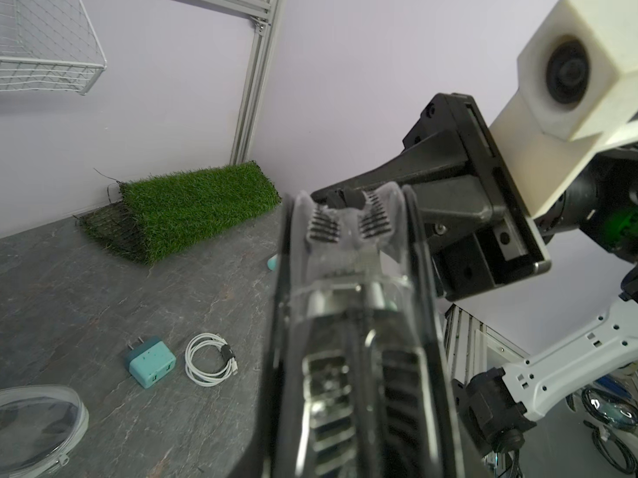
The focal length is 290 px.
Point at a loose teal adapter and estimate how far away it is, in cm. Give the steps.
Location: (151, 361)
Edge pixels: (136, 343), (162, 377)
Apparent size = sqrt((162 - 136)**2 + (377 - 343)**2) = 43 px
Actual size ~ 5.5 cm
Distance = focal length * actual size / apparent size = 290 * 5.5 / 43 = 37.1 cm
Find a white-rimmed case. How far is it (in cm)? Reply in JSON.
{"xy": [12, 426], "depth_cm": 30.6}
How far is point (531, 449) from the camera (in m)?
0.532
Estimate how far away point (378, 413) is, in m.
0.061
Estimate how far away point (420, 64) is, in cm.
63.0
